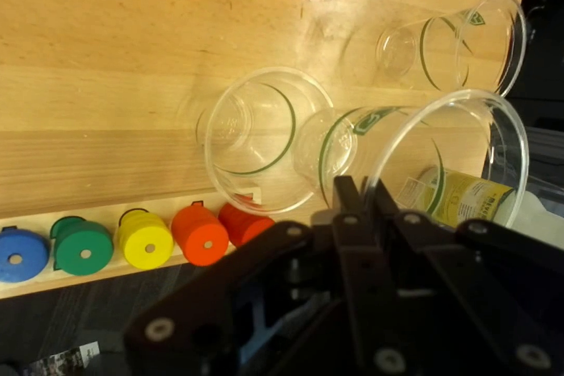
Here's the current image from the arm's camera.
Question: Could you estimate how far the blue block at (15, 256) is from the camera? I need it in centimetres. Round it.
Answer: 26

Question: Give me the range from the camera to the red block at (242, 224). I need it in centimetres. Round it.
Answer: 31

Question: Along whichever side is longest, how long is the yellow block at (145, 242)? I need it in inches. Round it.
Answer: 2

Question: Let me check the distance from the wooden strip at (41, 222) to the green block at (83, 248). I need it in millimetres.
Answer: 35

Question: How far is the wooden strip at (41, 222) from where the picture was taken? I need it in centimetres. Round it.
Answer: 27

